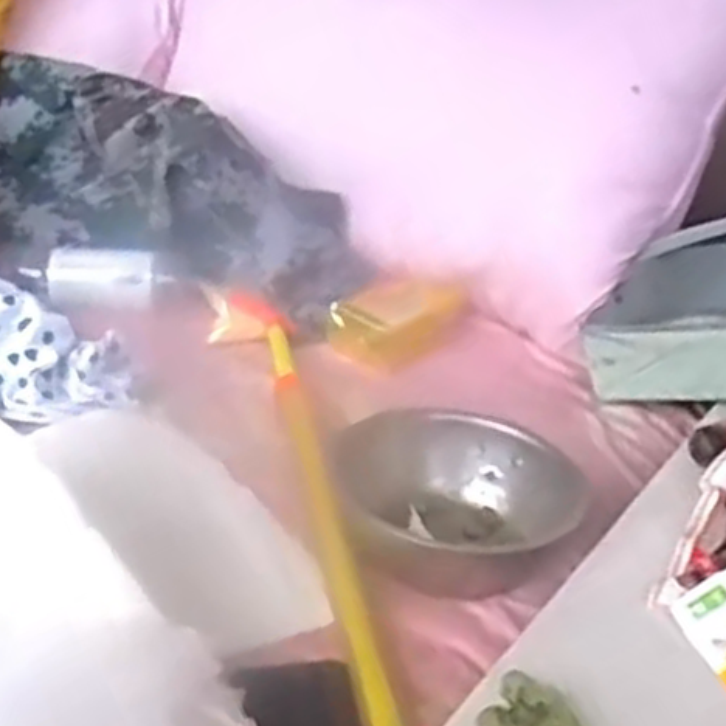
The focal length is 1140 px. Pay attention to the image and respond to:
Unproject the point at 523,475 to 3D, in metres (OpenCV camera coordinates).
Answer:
(0.123, 0.087, 0.878)

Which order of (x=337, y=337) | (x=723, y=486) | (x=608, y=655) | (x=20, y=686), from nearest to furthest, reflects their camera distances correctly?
(x=20, y=686) → (x=608, y=655) → (x=723, y=486) → (x=337, y=337)

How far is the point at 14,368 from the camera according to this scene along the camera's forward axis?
0.989 meters

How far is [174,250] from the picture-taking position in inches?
45.80

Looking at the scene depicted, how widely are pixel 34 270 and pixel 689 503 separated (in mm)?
667

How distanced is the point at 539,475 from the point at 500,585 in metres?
0.106

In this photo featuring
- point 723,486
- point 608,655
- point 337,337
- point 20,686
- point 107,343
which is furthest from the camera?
point 337,337

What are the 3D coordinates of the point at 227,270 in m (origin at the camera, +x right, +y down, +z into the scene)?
(-0.136, -0.091, 1.141)

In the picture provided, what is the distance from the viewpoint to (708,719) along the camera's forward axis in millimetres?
665

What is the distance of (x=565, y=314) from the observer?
3.553 feet

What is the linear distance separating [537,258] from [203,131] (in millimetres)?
340

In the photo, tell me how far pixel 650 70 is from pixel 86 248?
571 millimetres

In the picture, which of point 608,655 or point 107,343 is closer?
point 608,655

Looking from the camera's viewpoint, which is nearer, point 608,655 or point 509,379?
point 608,655

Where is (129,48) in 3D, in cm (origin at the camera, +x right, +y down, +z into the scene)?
(-26.8, -35.7, 132.1)

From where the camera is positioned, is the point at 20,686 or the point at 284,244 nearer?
the point at 20,686

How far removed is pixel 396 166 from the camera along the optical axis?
117.9cm

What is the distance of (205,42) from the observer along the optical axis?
1.297 meters

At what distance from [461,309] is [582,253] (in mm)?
122

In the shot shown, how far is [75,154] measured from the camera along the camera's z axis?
1243mm

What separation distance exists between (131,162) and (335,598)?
59.8 centimetres

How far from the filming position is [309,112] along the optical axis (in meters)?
1.237

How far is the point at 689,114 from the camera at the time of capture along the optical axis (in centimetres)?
107.5
